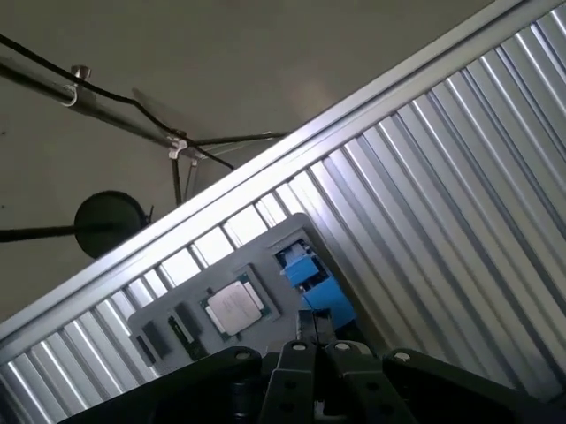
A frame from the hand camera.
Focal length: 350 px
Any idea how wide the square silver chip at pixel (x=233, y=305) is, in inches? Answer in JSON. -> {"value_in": 1.7}
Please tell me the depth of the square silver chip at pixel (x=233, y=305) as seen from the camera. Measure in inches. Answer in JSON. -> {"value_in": 12.7}
